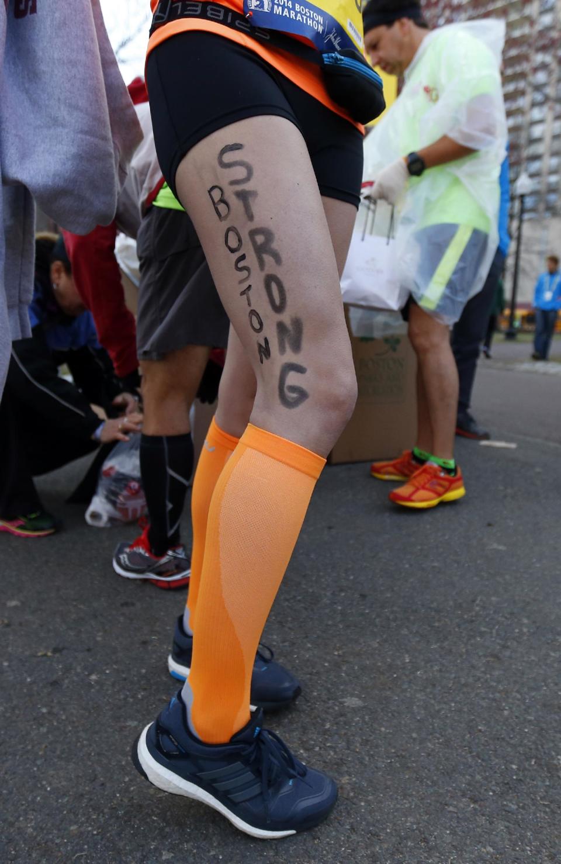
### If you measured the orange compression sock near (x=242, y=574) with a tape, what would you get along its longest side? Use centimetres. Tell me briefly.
34 cm.

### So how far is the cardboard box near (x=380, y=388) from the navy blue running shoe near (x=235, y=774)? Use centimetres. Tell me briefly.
157 cm

